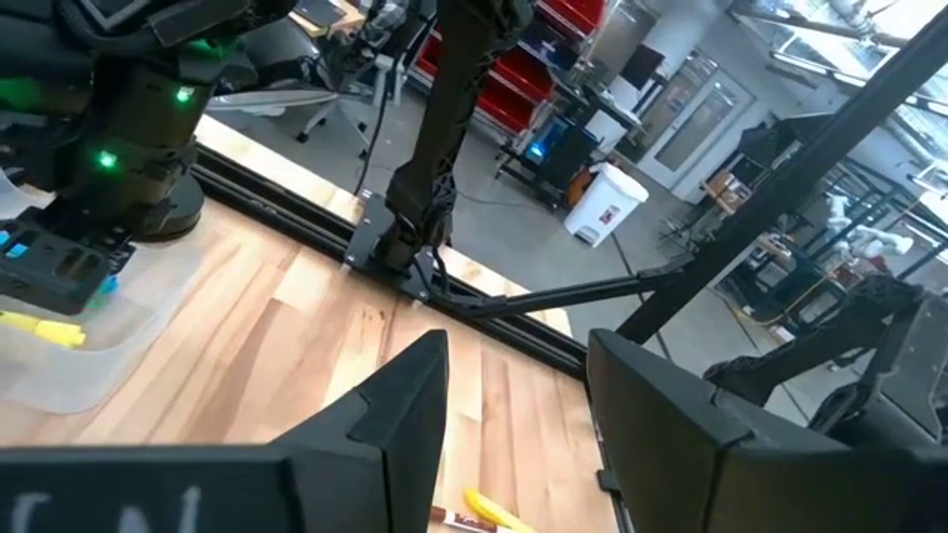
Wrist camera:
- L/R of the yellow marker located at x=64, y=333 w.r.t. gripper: Left
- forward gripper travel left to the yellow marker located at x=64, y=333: 22.7 centimetres
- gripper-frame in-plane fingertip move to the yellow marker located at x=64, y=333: Left by 32.7 centimetres; down by 11.4 centimetres
